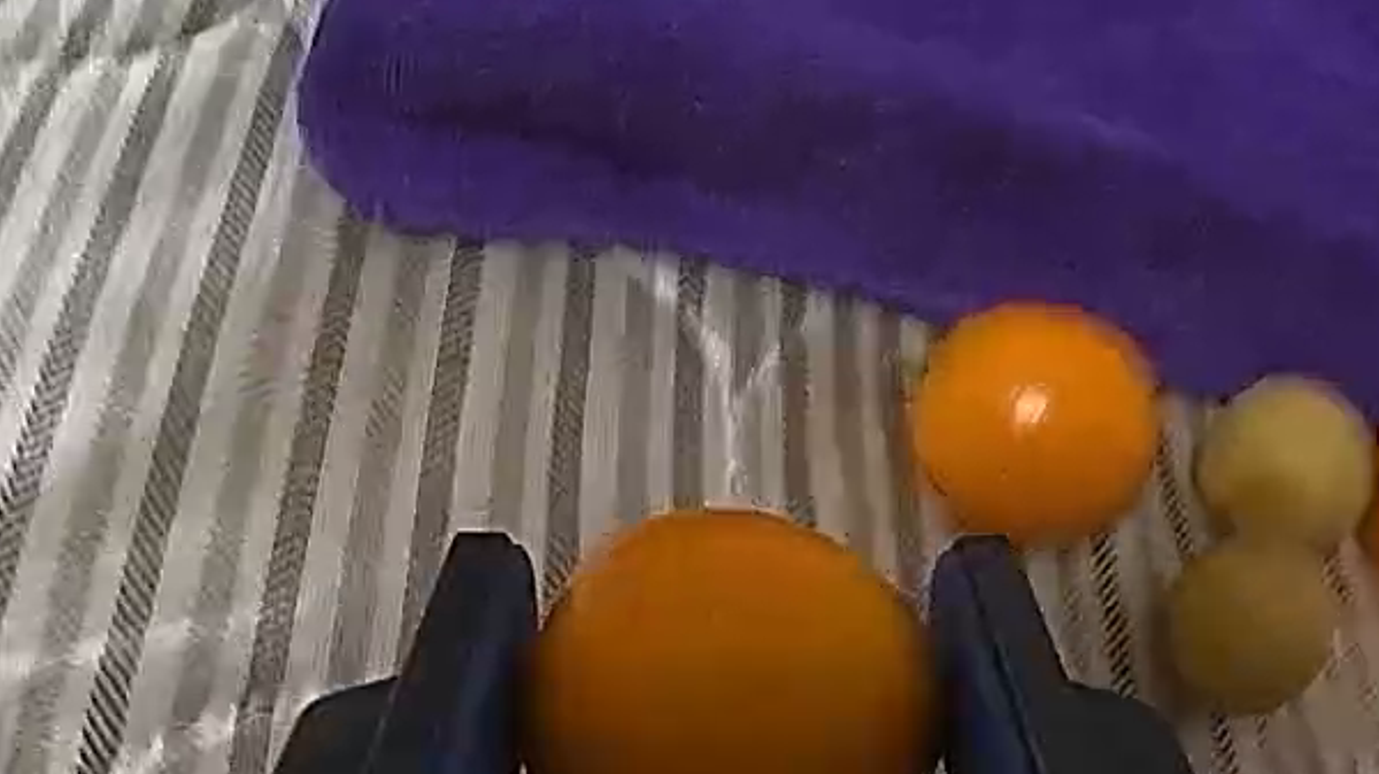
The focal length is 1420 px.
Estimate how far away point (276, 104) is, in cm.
19.5
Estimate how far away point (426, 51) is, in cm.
17.4
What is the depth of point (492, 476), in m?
0.168
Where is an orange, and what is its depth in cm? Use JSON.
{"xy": [732, 708], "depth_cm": 9.9}
